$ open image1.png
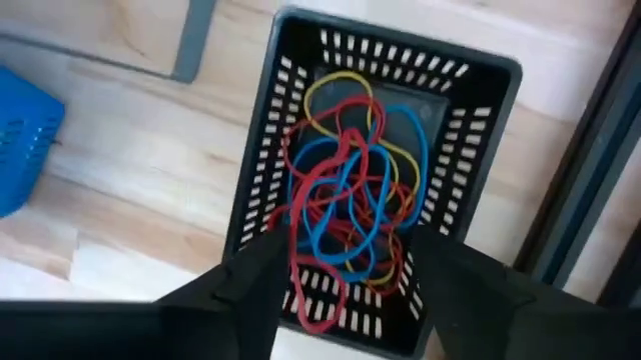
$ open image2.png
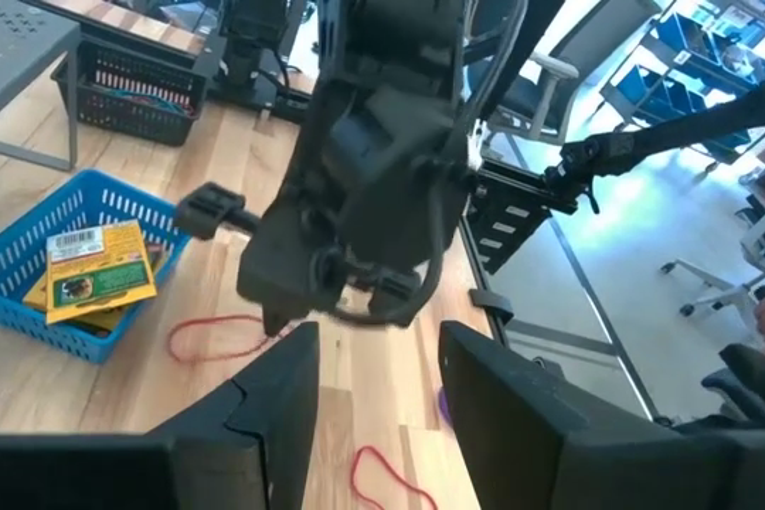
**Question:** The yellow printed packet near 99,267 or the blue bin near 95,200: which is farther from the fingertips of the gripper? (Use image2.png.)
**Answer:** the blue bin

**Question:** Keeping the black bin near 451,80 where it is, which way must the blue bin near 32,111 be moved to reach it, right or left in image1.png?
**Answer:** right

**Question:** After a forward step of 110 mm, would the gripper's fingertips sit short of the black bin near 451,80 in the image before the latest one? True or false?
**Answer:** false

